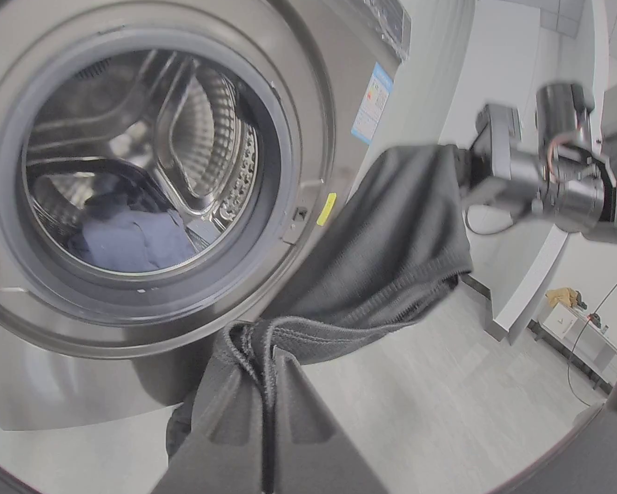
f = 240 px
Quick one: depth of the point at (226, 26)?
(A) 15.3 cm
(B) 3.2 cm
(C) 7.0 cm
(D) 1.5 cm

A

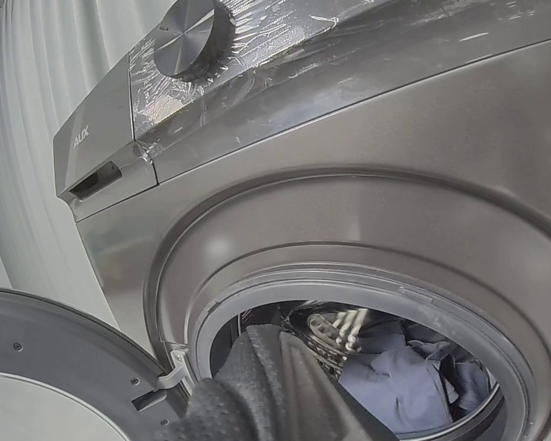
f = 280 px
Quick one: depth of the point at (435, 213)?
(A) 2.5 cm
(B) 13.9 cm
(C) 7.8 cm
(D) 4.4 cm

B

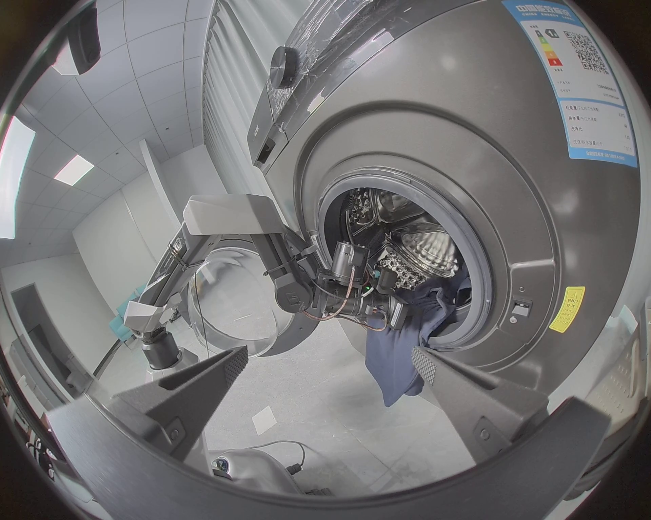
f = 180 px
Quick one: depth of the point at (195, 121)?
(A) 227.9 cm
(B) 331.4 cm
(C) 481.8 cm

A

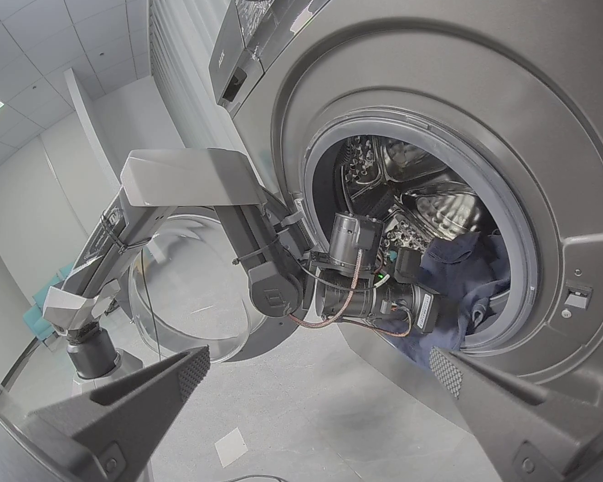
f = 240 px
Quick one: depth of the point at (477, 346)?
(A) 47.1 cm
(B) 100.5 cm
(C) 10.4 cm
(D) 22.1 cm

D

